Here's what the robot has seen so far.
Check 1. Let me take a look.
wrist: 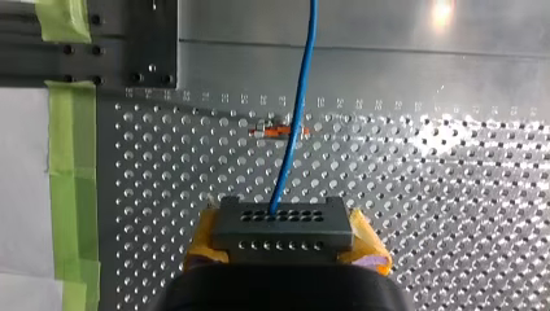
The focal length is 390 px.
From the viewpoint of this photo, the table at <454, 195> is 41.8 centimetres away.
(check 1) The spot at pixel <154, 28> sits 39.5 centimetres from the camera.
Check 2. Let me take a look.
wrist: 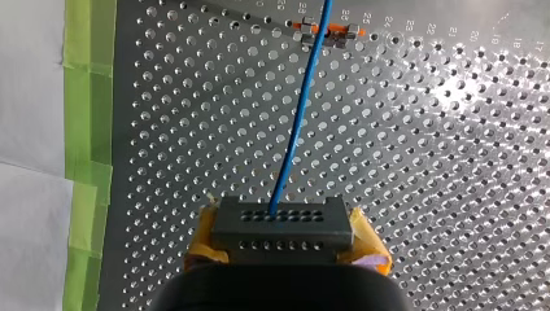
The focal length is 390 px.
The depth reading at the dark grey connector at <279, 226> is 12.1 centimetres.
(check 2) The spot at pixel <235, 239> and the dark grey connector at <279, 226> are 1.4 centimetres apart.
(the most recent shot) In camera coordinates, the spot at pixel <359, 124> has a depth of 38.9 centimetres.
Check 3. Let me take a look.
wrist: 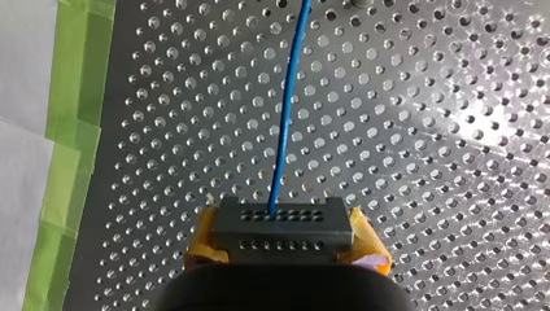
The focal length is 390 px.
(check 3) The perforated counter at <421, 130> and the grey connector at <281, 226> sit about 24.0 centimetres from each other.
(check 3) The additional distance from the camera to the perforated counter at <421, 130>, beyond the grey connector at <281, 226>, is 20.4 centimetres.
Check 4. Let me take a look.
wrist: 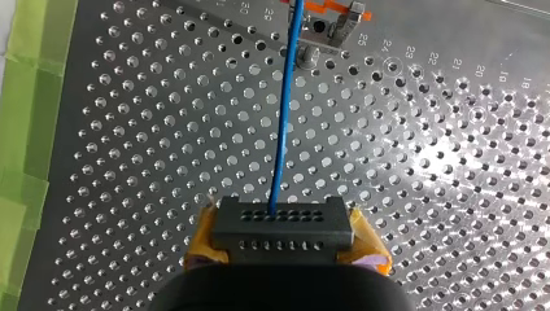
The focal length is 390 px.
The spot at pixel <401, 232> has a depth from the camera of 34.6 centimetres.
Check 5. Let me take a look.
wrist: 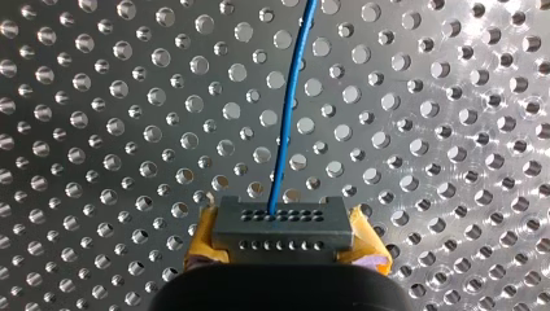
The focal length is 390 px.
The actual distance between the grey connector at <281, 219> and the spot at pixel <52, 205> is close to 17.0 centimetres.
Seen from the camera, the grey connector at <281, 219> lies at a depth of 11.3 centimetres.
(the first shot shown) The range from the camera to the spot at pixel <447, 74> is 40.1 centimetres.
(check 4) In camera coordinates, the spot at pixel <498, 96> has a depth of 32.6 centimetres.
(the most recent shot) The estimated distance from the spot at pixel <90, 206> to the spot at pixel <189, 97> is 8.7 centimetres.
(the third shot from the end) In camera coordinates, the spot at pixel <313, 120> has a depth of 32.9 centimetres.
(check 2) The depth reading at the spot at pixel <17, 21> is 38.0 centimetres.
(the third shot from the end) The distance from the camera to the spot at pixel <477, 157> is 32.2 centimetres.
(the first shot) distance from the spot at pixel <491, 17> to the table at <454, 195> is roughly 18.4 centimetres
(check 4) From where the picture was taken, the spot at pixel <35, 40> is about 32.6 centimetres away.
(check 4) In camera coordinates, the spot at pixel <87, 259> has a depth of 35.5 centimetres.
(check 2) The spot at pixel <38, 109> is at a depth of 40.4 centimetres.
